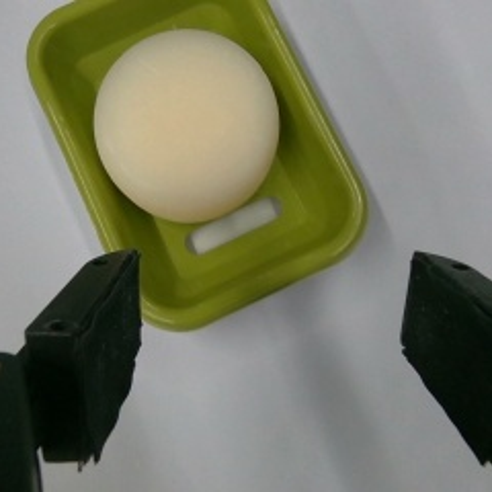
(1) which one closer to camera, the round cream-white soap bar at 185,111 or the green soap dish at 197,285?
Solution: It looks like the round cream-white soap bar is nearer.
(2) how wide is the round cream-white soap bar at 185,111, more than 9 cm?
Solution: no
